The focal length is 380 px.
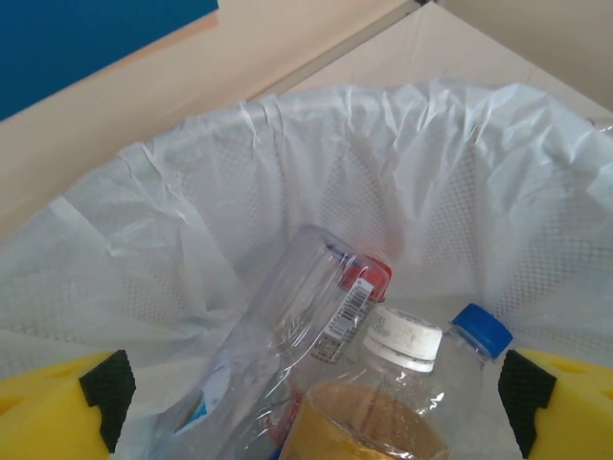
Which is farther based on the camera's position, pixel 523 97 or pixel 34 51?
pixel 34 51

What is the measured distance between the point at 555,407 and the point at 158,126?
476 millimetres

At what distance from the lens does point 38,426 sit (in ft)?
0.212

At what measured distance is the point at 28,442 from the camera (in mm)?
63

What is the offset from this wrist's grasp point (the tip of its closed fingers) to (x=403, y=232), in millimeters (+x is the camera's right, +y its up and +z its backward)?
(51, 33, -110)

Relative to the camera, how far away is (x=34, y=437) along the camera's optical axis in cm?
6.4

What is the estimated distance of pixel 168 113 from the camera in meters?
0.453

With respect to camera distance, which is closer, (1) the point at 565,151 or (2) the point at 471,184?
(1) the point at 565,151

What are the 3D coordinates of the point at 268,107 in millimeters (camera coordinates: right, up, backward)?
(-14, 45, -139)

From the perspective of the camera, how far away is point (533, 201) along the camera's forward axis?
15.2cm

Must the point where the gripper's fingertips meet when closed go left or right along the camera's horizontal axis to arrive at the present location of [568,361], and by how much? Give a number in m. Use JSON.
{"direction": "right", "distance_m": 0.056}

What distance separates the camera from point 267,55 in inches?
19.65

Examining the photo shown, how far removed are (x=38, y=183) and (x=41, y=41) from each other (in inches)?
6.00

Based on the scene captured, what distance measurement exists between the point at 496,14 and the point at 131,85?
1.811 feet

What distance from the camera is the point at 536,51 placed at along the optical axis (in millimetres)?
572

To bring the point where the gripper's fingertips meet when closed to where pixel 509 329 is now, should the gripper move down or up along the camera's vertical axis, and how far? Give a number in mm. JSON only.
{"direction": "down", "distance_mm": 21}

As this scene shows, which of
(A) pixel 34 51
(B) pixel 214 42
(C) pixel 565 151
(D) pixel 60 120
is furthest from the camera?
(B) pixel 214 42

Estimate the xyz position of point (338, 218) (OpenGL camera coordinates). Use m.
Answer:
(0.016, 0.005, -0.195)

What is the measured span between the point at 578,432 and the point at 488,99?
11.2cm

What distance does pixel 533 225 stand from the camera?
0.524 ft

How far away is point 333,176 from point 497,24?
598 millimetres

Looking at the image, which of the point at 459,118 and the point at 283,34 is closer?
the point at 459,118

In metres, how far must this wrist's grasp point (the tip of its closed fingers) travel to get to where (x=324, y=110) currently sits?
0.093

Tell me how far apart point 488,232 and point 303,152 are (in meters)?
0.097

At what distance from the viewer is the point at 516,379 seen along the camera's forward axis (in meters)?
0.087

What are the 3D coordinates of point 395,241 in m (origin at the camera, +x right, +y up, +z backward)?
(0.050, -0.007, -0.212)

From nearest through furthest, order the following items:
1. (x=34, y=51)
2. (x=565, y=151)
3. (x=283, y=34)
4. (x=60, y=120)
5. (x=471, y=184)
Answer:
(x=565, y=151) → (x=471, y=184) → (x=34, y=51) → (x=60, y=120) → (x=283, y=34)
